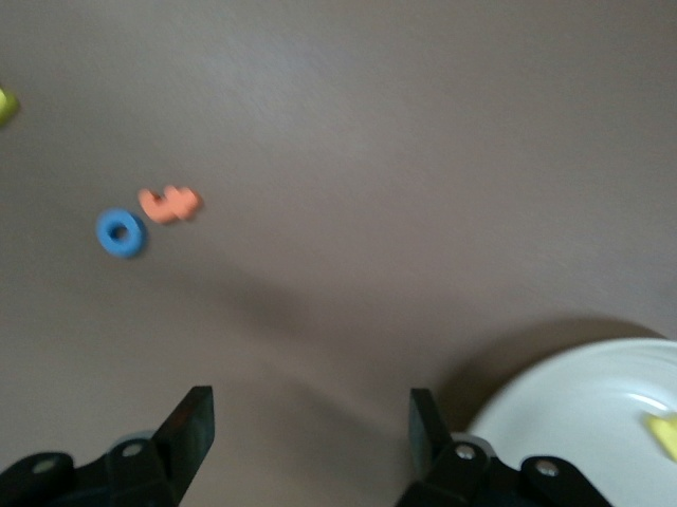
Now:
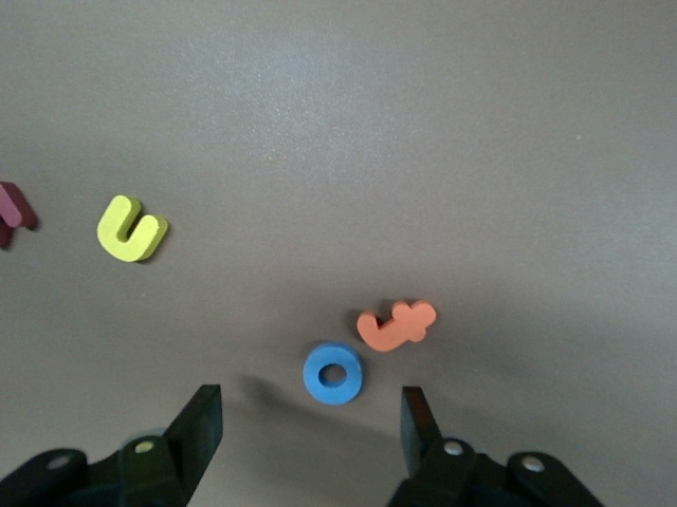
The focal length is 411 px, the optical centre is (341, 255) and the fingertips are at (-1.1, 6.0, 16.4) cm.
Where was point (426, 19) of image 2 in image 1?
out of view
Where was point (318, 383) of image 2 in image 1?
[108, 237]
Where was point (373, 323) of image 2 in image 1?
[151, 198]
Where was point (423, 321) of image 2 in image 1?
[187, 204]
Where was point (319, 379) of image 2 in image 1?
[110, 235]
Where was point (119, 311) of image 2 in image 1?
out of view
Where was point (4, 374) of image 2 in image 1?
out of view
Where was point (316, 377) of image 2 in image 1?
[107, 232]
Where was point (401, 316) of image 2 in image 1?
[171, 196]
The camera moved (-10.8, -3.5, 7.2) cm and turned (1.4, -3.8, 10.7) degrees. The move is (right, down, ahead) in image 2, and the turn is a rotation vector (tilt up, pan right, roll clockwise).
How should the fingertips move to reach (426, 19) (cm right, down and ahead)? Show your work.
Match in image 1: out of view, so can't triangulate
Depth by eye ≈ 16.0 cm
Right of the camera = (x - centre x) × depth / focal length = (426 - 341) × 16.0 / 411 = 3.3 cm
Down from the camera = (y - centre y) × depth / focal length = (19 - 255) × 16.0 / 411 = -9.2 cm
Offset = (right, down, depth) - fingertips = (3.3, -9.2, 16.0) - (-1.1, 6.0, 16.4) = (4.4, -15.2, -0.4) cm
Is that point where the fingertips would close? no
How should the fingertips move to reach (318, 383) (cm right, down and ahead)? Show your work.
Match in image 1: (108, 237)
Lens distortion: small
With the camera's turn undone = (108, 237) rotated by (-1.4, 3.8, -10.7) degrees = (144, 287)
Parallax in x = 144 - 318 = -174 px
Pixels from centre = 144 - 341 = -197 px
Depth = (focal length × move right - pixels from centre × move ahead) / parallax = (411 × (-10.8) - (-197) × 7.2) / (-174) = (-4438.8 - (-1418.4)) / (-174) = -3020.4 / (-174) = 17.4 cm
Right of the camera = (x - centre x) × depth / focal length = (318 - 341) × 17.4 / 411 = -1.0 cm
Down from the camera = (y - centre y) × depth / focal length = (383 - 255) × 17.4 / 411 = 5.4 cm
Offset = (right, down, depth) - fingertips = (-1.0, 5.4, 17.4) - (-1.1, 6.0, 16.4) = (0.1, -0.6, 1.0) cm
Is that point where the fingertips would close? maybe
